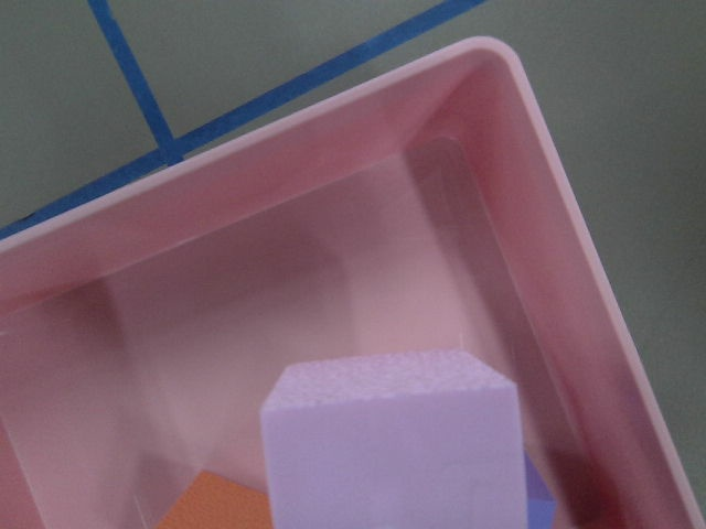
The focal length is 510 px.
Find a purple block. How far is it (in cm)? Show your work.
Location: (400, 440)
Endpoints: (264, 439), (521, 439)
Span in the image = 521 - 264 = 257 px
Real span ≈ 5.2 cm
Depth = focal length * real span / span in the image = 510 * 5.2 / 257 = 10.3 cm
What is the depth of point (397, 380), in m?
0.114
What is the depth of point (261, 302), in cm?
28.2
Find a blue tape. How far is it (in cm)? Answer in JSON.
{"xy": [106, 21], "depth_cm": 28.7}
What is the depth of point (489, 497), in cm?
10.4
